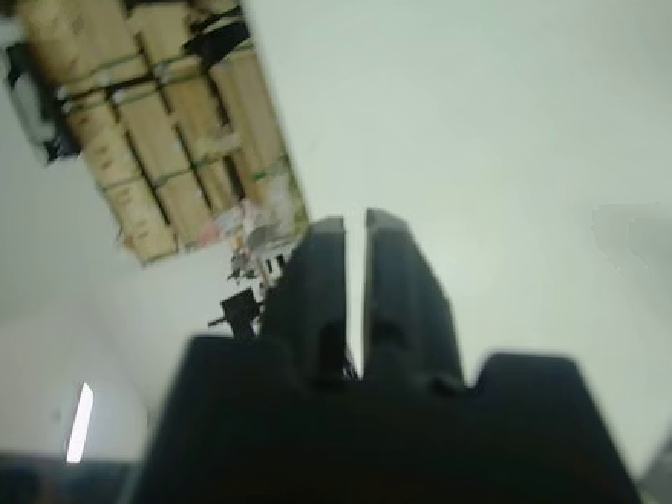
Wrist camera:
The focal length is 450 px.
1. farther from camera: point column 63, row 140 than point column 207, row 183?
No
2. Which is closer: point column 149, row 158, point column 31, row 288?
point column 149, row 158
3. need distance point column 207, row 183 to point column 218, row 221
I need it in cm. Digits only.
24
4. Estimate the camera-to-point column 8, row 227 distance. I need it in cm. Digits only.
286
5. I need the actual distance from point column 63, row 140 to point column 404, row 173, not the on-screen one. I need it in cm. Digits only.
247
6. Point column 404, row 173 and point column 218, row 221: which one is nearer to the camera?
point column 404, row 173
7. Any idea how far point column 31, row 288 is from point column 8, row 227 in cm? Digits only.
44
